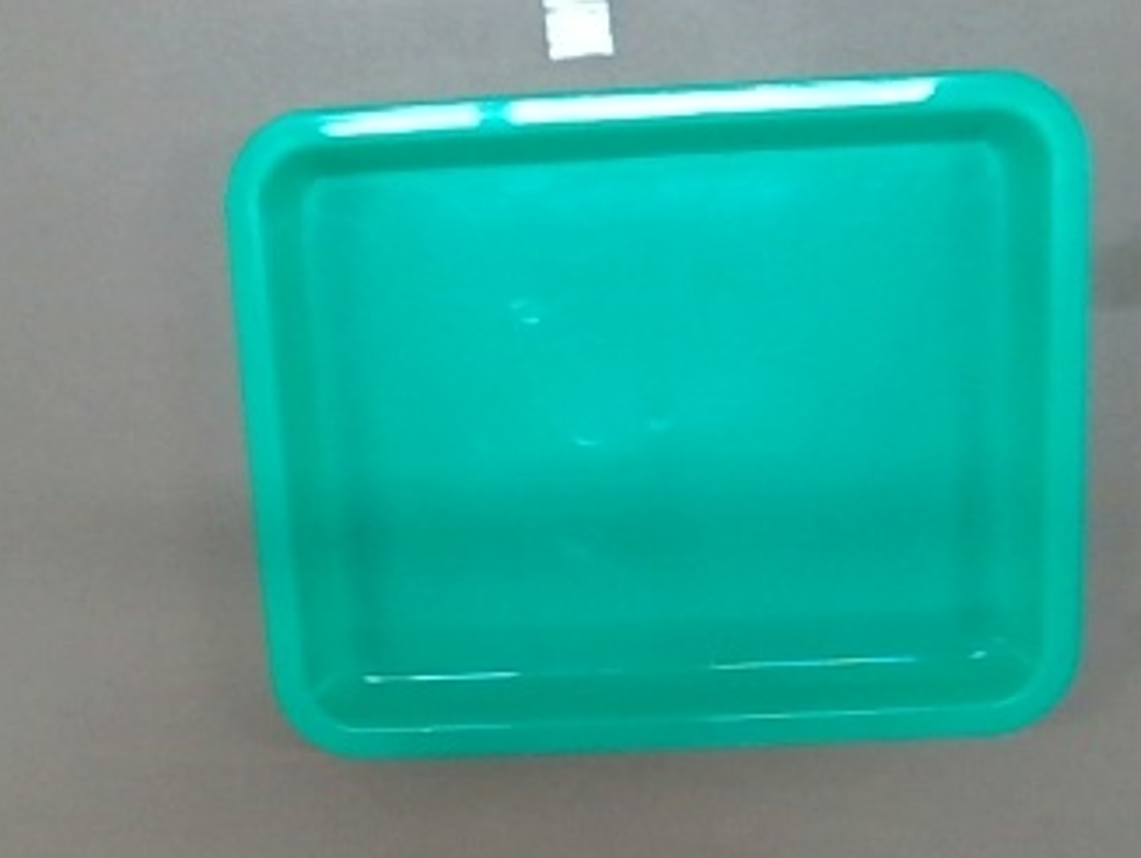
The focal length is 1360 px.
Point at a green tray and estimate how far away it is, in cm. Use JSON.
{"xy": [659, 404], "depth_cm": 57.0}
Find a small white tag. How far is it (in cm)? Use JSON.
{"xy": [575, 12], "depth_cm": 53.4}
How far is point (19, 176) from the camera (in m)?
0.560
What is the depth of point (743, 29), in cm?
53.3
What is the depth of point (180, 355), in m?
0.575
